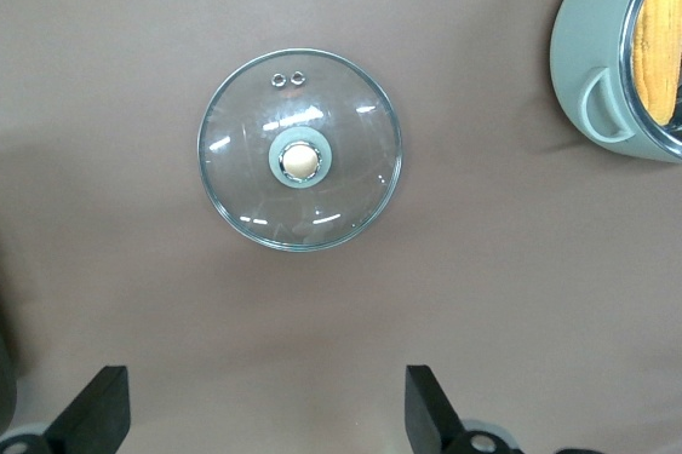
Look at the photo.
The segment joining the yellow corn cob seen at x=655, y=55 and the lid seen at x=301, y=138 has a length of 359 millimetres.
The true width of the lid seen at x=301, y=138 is 239 millimetres.
